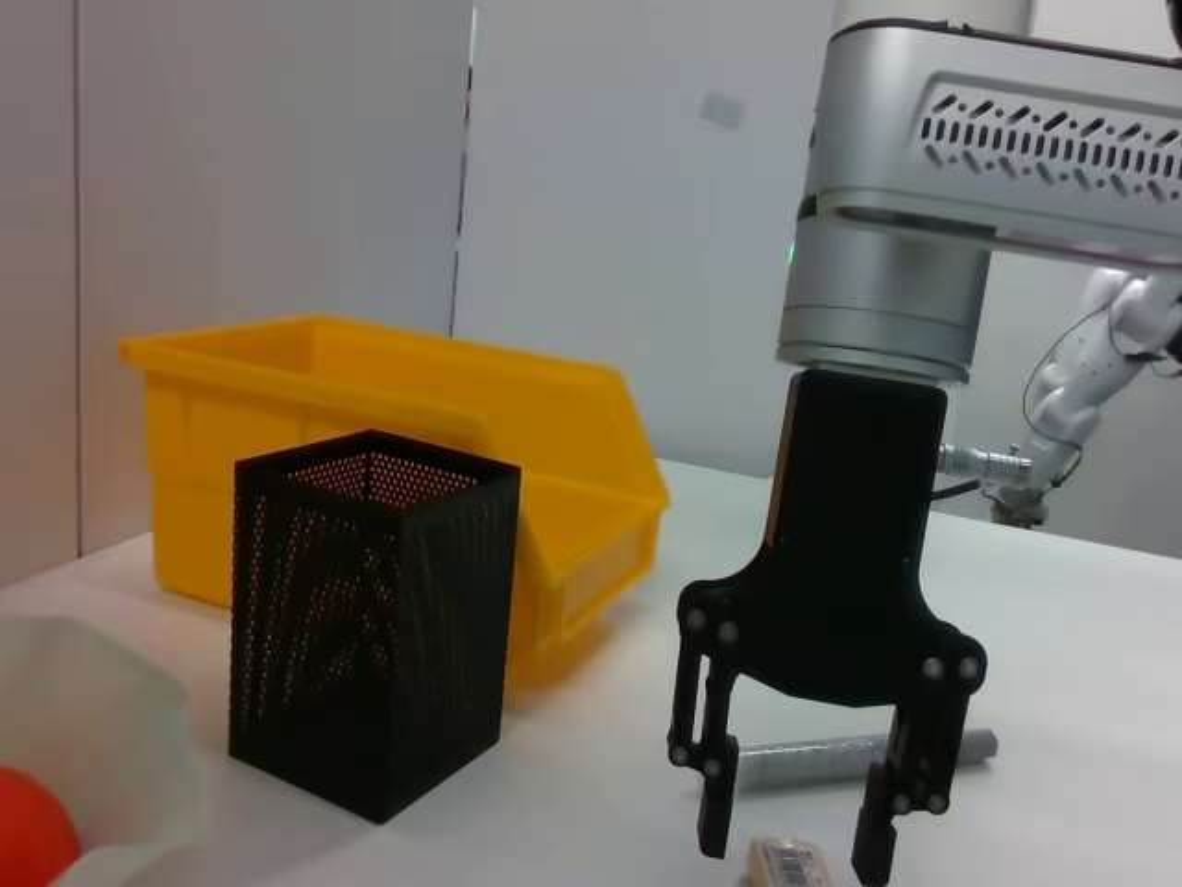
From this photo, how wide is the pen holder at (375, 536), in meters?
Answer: 0.096 meters.
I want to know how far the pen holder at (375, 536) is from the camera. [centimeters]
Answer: 35.0 centimeters.
